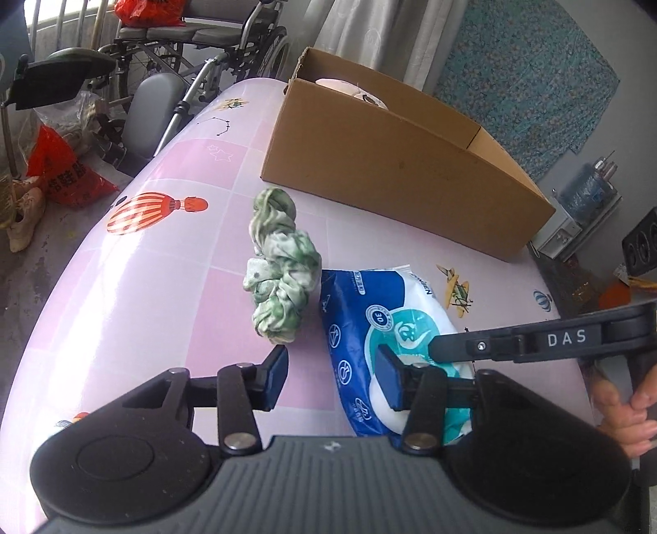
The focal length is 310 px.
In this photo, of the spot at <113, 193> and the spot at <388, 239>, the more distant one is the spot at <113, 193>.
Of the spot at <527, 127> and the spot at <361, 137>, the shallower in depth is the spot at <361, 137>.
Comparing how far the spot at <159, 67> and the spot at <510, 55> are from the camera, the farther is the spot at <510, 55>.
The picture puts the spot at <572, 297> at a depth of 165.0 cm.
